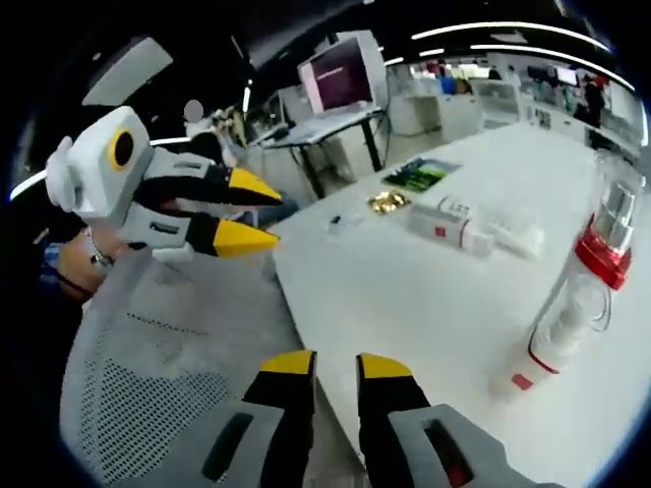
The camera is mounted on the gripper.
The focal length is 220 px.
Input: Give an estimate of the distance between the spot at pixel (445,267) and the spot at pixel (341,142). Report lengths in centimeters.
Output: 182.8
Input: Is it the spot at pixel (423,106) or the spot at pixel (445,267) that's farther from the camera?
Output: spot at pixel (423,106)
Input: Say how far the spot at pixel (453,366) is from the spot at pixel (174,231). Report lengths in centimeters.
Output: 24.3
